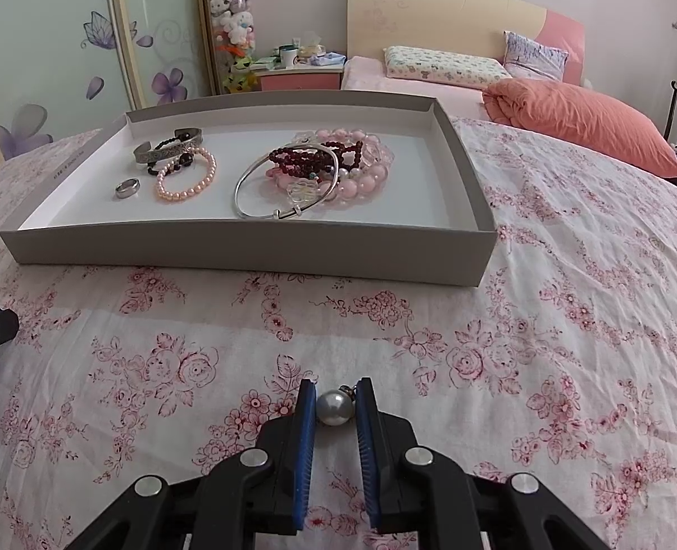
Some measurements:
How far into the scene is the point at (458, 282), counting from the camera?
That's 16.0cm.
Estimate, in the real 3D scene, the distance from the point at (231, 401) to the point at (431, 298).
Roughly 10.0cm in a straight line.
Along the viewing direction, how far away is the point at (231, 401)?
The depth is 12.3cm.
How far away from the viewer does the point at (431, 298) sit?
Approximately 15.9cm.
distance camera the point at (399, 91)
I'd estimate 131.8cm.
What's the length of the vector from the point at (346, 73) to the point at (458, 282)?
I'd say 172.4cm.
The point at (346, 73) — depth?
Close to 154.6cm.
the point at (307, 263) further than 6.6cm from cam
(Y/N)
Y
